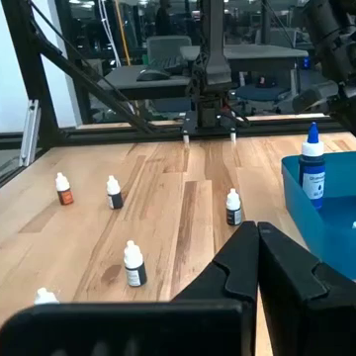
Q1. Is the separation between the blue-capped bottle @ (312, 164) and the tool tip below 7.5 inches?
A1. no

